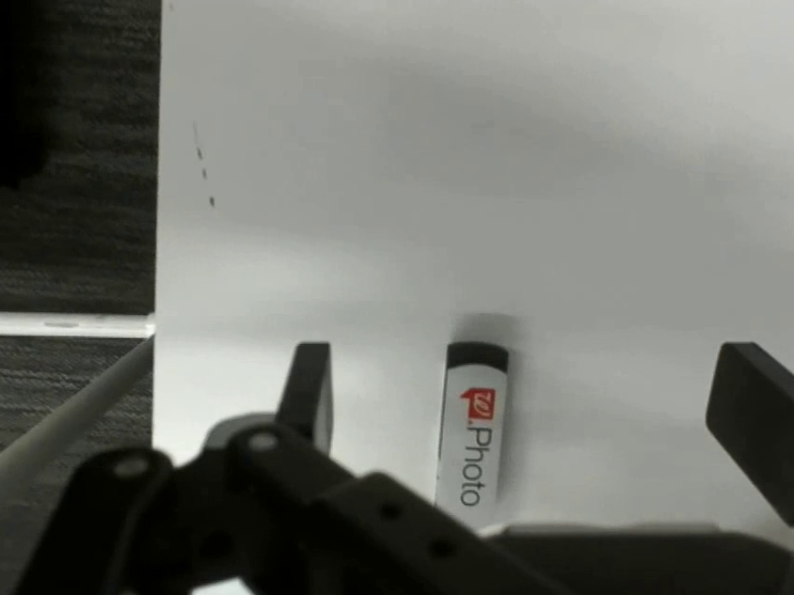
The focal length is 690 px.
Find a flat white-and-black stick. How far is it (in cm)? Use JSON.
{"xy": [472, 433], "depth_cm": 20.9}
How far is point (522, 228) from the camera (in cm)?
20.3
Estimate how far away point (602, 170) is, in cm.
20.1
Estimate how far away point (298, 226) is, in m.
0.205
